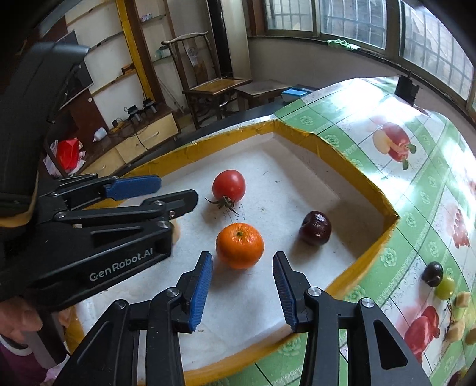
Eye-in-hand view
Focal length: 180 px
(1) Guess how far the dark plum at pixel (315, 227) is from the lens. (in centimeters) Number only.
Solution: 13.7
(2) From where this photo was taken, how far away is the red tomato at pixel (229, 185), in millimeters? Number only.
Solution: 164
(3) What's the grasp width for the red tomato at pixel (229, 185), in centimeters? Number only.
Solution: 3.1
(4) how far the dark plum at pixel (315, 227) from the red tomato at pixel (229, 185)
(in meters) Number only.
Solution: 0.083
